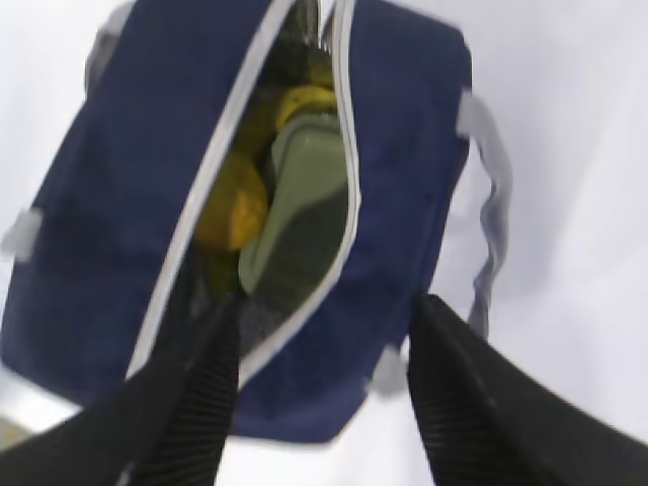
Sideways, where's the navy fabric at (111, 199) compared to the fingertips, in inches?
left: 3.3in

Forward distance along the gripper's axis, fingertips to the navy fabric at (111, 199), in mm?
92mm

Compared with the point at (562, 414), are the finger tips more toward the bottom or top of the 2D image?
top

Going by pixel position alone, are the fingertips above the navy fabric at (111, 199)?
no

